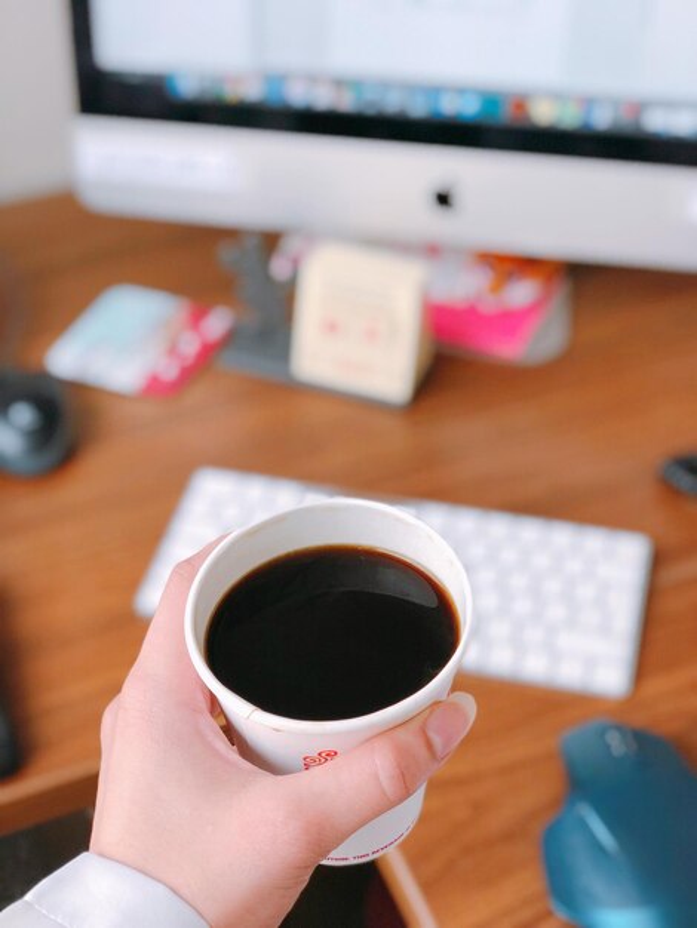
**Farther one, the white keyboard or the pink object on desk at [493, 303]?**
the pink object on desk

**Length of the white keyboard (centimeters)?**
24.1 centimetres

